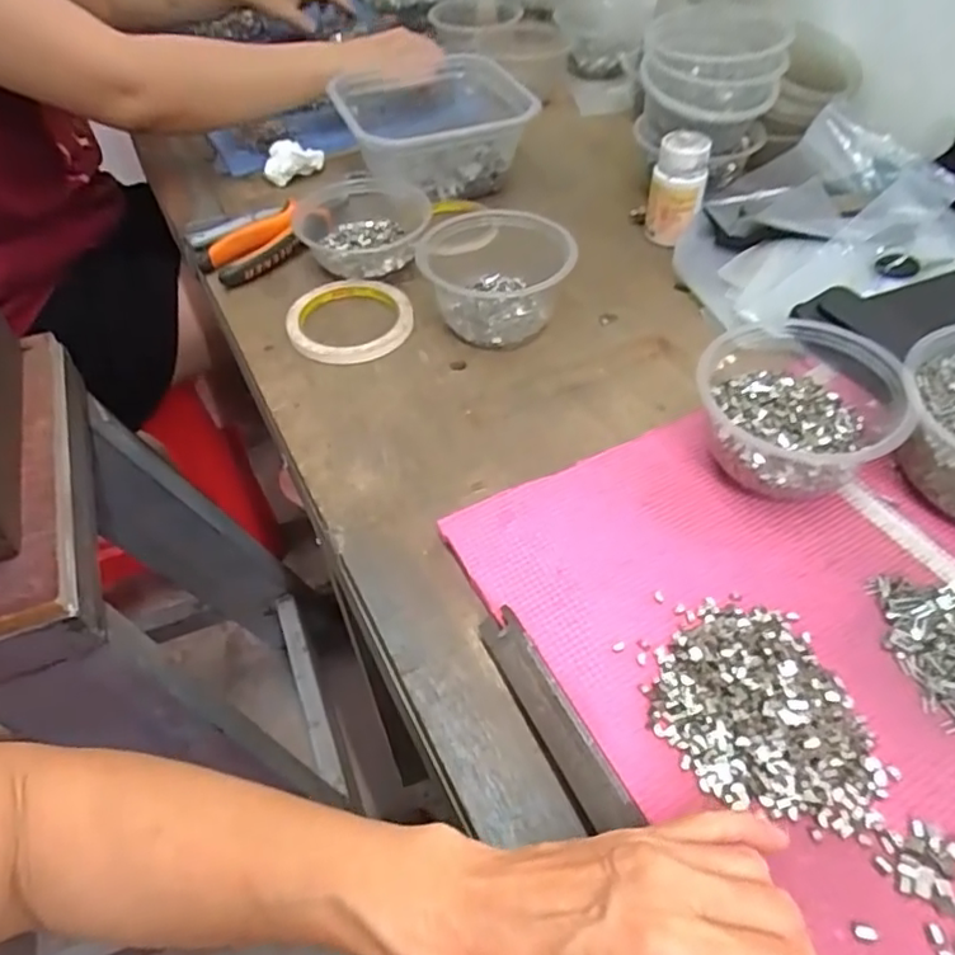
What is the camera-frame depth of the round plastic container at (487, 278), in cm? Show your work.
Edges: (415, 260), (577, 260)
Physical span across the line of sight ≈ 12.4 cm
Span in the image = 577 − 415 = 162 px
Focal length ≈ 710 px
Distance from the camera = focal length × physical span / span in the image = 710 × 12.4 / 162 = 54.3 cm
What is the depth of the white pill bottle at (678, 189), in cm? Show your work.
Edges: (688, 130), (666, 247)
Physical span across the line of sight ≈ 10.1 cm
Span in the image = √((688 − 666)² + (247 − 130)²) = 119 px
Distance from the camera = focal length × physical span / span in the image = 710 × 10.1 / 119 = 60.3 cm
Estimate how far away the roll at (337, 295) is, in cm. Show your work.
Edges: (285, 322), (414, 322)
Physical span across the line of sight ≈ 10.2 cm
Span in the image = 414 − 285 = 129 px
Distance from the camera = focal length × physical span / span in the image = 710 × 10.2 / 129 = 56.1 cm
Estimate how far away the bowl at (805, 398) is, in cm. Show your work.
Edges: (703, 410), (912, 410)
Physical span across the line of sight ≈ 12.5 cm
Span in the image = 912 − 703 = 209 px
Distance from the camera = focal length × physical span / span in the image = 710 × 12.5 / 209 = 42.5 cm
